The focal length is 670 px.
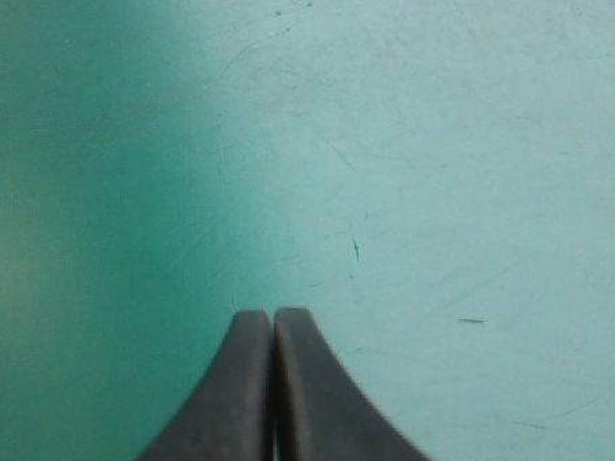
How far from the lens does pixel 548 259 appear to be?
0.906ft

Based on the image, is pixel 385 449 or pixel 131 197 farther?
pixel 131 197

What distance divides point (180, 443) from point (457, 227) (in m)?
0.222

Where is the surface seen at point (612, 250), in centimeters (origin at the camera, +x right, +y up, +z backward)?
(11.9, -0.7, -27.6)

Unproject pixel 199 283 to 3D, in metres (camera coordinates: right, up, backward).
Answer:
(-0.045, -0.022, -0.280)

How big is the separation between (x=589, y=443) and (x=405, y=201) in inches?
4.37

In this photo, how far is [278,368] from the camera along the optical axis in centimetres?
9.8

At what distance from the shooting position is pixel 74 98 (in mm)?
330

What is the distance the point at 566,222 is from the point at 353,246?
86 mm

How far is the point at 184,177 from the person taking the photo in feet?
0.997

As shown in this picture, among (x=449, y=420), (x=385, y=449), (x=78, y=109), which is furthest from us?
(x=78, y=109)

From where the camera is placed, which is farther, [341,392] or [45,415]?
[45,415]

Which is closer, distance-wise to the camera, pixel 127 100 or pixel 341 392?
pixel 341 392

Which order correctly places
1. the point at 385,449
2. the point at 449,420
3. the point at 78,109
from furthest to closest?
the point at 78,109 > the point at 449,420 > the point at 385,449

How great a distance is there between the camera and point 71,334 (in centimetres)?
27.3

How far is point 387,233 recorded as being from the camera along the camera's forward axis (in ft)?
0.935

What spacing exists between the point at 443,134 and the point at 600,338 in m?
0.105

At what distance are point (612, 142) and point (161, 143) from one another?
20.0cm

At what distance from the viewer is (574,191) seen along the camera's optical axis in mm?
289

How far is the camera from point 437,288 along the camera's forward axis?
27.3 cm

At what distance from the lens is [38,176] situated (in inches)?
12.17

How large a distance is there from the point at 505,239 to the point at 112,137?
184mm

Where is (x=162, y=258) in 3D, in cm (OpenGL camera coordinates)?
(-6.2, -1.2, -28.6)
